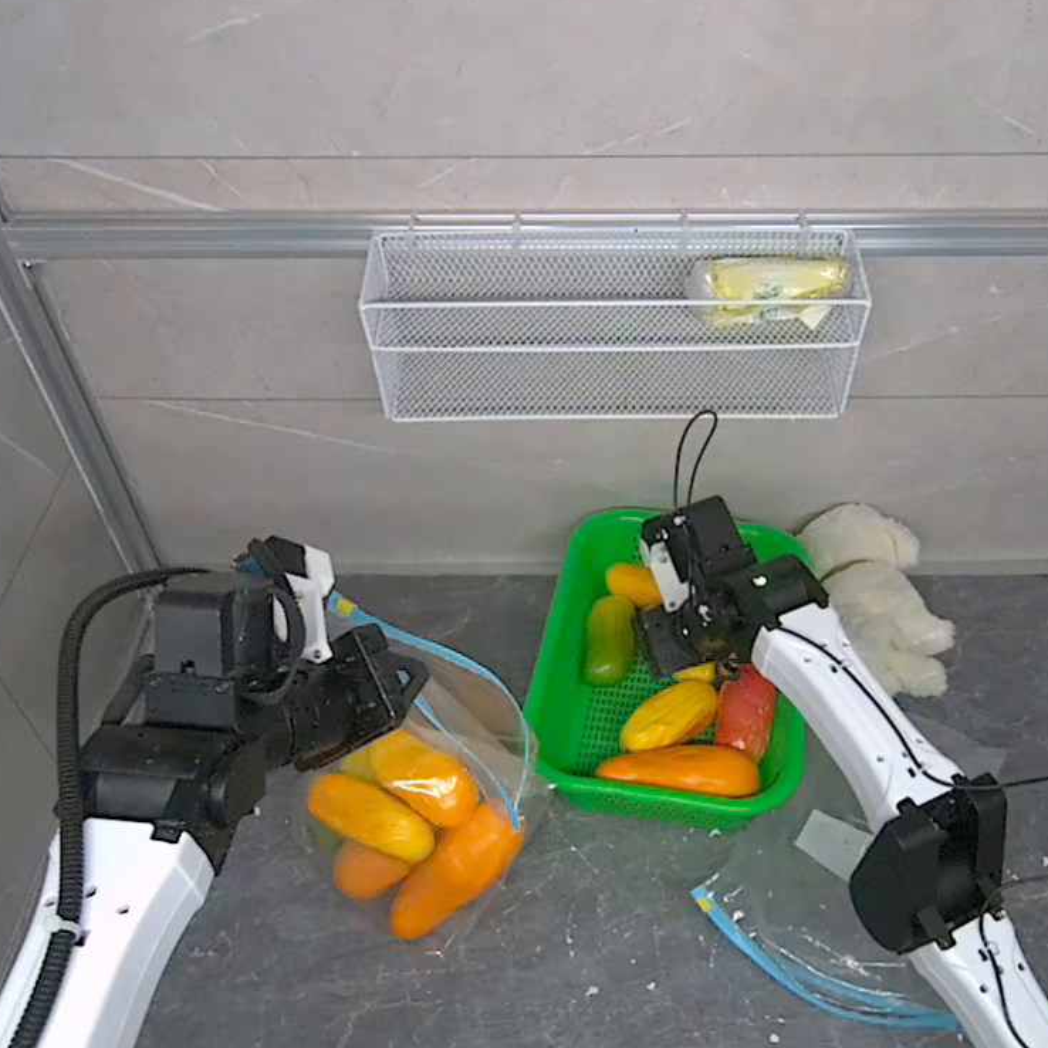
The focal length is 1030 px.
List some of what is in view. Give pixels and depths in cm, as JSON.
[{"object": "yellow sponge in wire basket", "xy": [737, 288], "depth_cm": 86.9}]
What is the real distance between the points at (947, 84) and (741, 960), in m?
0.753
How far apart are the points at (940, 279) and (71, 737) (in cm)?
85.9
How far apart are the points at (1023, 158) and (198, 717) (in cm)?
81.7
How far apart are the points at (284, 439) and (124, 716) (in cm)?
63.2
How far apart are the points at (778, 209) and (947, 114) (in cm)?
15.4
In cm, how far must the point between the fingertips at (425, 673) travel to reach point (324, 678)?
11.5
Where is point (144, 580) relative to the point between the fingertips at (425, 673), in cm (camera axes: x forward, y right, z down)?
-15.7, -13.7, -5.6
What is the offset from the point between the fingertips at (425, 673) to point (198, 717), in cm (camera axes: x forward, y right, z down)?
-19.8, -9.0, 2.1
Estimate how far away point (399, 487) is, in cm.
118.5
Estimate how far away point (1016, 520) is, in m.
1.202
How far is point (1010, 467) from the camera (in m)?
1.161
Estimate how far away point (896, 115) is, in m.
0.872
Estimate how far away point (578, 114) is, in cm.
86.4
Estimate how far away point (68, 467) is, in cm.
110.0
